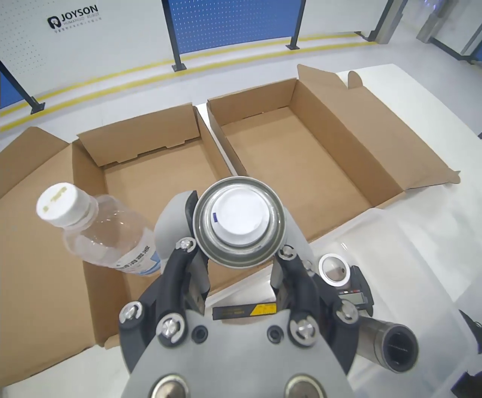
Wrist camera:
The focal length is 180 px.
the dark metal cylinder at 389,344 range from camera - 8 in
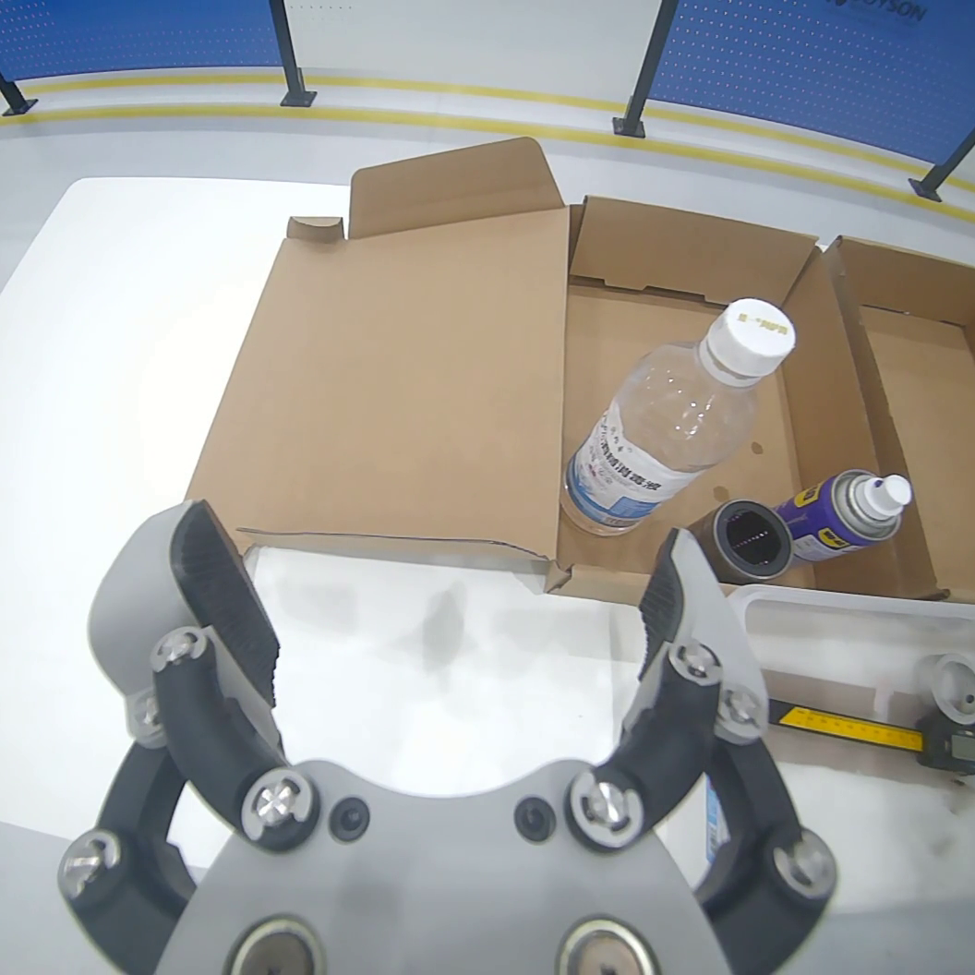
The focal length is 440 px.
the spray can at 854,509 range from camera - 9 in
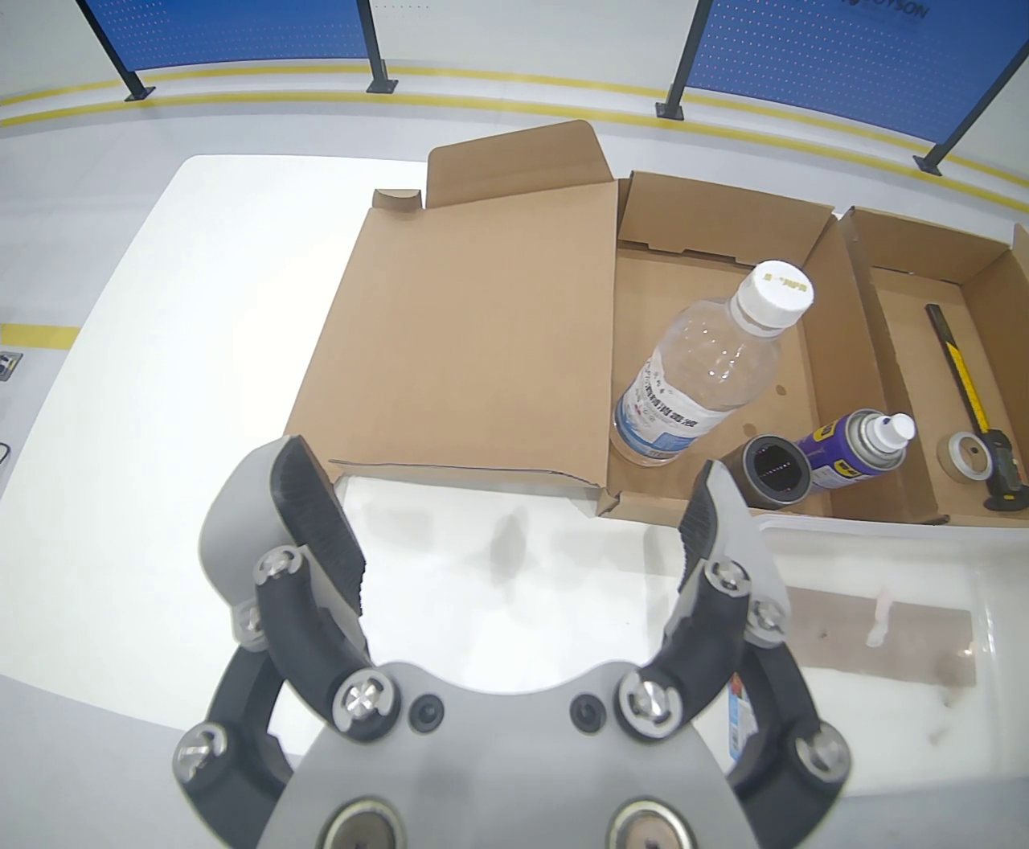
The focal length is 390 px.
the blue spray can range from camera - 9 in
